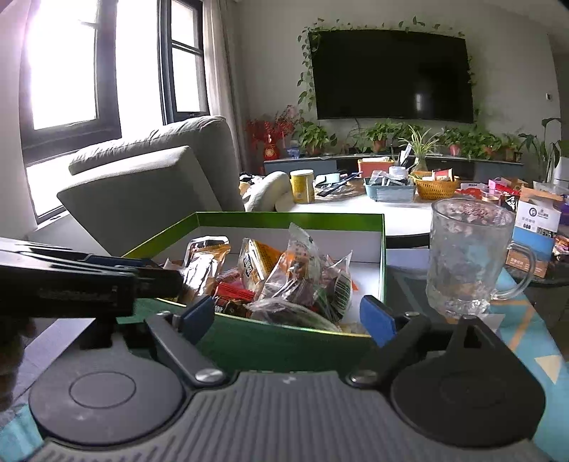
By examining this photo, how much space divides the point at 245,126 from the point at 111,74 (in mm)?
1482

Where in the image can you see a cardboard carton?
(533, 231)

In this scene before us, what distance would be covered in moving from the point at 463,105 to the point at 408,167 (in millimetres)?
1608

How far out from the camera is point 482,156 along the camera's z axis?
1.90 m

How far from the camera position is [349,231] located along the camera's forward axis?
32.2cm

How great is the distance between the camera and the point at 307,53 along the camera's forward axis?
2.06 metres

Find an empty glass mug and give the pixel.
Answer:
[469, 263]

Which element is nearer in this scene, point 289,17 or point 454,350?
point 454,350

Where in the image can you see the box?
(285, 217)

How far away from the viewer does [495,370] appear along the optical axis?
0.05 metres

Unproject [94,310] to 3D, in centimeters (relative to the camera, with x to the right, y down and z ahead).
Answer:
(-8.1, 3.1, 8.6)

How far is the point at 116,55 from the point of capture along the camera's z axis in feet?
3.64

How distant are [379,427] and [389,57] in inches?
105.66

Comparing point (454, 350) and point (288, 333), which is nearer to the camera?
point (454, 350)

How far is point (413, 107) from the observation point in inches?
80.92

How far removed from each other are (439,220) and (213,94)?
2351 mm

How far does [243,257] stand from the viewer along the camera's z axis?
0.27 metres

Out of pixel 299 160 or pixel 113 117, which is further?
pixel 299 160

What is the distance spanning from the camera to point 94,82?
99.3 centimetres

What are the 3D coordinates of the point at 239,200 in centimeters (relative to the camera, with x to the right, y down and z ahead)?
(-13.6, -10.1, 73.4)
